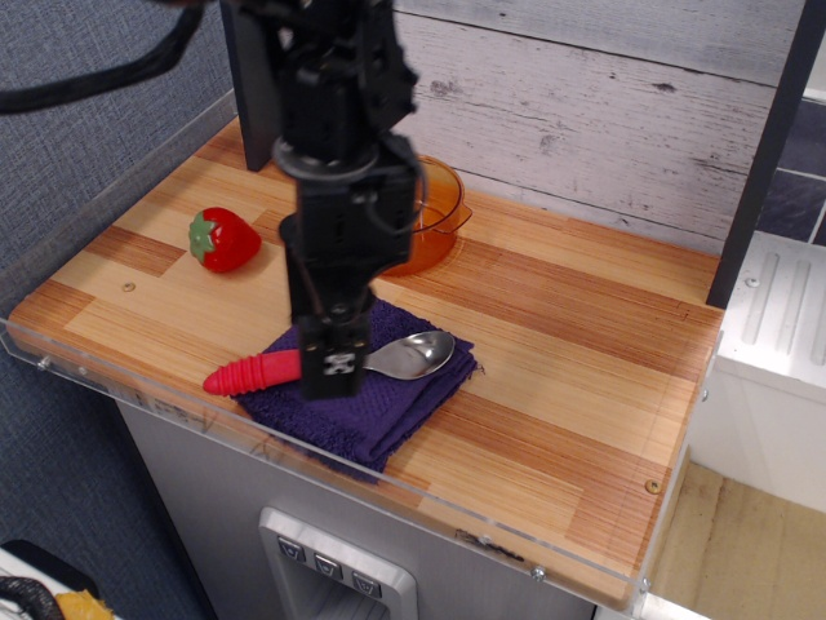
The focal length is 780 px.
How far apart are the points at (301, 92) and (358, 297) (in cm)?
8.1
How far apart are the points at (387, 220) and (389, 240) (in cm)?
1.1
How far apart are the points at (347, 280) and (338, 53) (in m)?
0.088
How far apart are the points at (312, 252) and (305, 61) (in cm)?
7.6
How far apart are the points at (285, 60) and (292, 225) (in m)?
0.098
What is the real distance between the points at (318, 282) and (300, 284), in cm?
7.3
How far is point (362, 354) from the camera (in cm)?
32.9
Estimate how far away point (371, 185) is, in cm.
30.8
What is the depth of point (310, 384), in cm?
33.7
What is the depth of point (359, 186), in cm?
30.7
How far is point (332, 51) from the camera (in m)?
0.296
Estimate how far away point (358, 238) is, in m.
0.323
